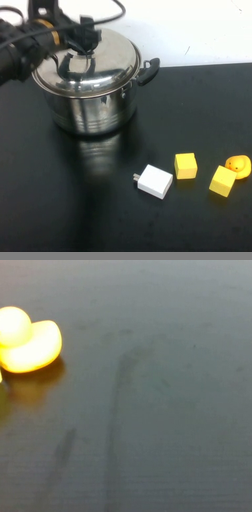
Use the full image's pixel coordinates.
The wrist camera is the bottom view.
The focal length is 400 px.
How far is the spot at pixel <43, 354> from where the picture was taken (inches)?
approximately 14.1 inches
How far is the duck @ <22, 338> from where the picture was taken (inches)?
approximately 13.8 inches
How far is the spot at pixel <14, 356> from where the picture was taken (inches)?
approximately 13.9 inches
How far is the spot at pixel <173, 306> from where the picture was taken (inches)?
approximately 18.0 inches
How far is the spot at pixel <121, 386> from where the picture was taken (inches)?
approximately 13.9 inches
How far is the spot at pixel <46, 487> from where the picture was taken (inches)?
approximately 10.7 inches
